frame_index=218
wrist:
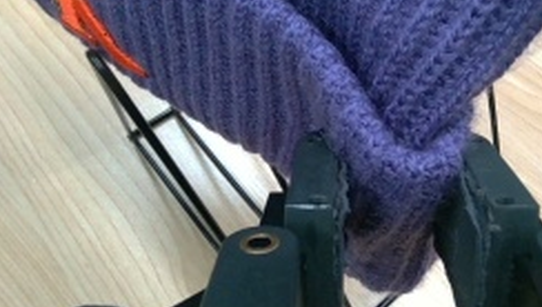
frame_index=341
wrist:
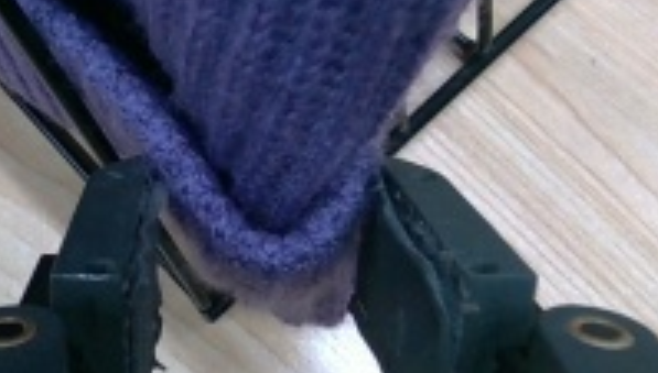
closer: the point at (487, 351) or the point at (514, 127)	point at (487, 351)
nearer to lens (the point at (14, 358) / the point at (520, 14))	point at (14, 358)
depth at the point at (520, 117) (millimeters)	191
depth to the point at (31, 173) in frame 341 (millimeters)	168
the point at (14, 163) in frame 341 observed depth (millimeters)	168
